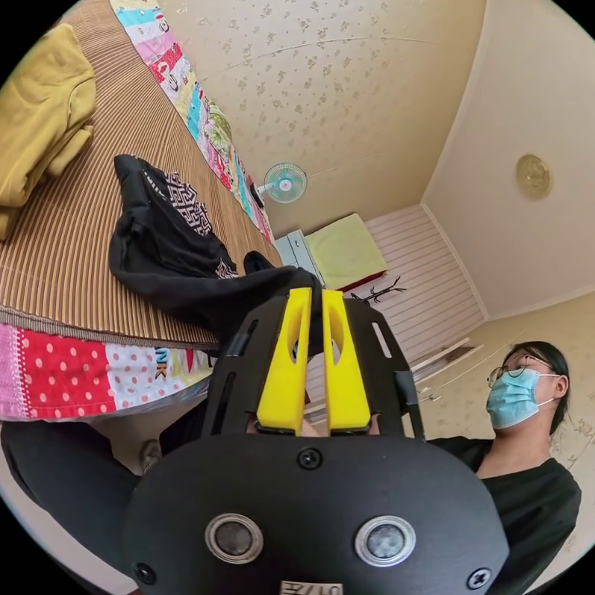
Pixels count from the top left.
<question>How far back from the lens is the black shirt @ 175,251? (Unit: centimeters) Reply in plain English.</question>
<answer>In camera coordinates, the black shirt @ 175,251 has a depth of 41.3 cm.</answer>
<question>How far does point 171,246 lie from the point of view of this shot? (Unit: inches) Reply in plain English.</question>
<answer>From the lens, point 171,246 is about 15.8 in away.</answer>
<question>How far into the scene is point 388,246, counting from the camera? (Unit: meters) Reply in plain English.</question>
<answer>Measured from the camera, point 388,246 is 3.215 m away.</answer>
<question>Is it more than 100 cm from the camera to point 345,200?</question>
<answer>Yes.</answer>
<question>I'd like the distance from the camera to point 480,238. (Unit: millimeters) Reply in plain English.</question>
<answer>Point 480,238 has a depth from the camera of 2257 mm.</answer>
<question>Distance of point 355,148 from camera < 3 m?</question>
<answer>Yes.</answer>
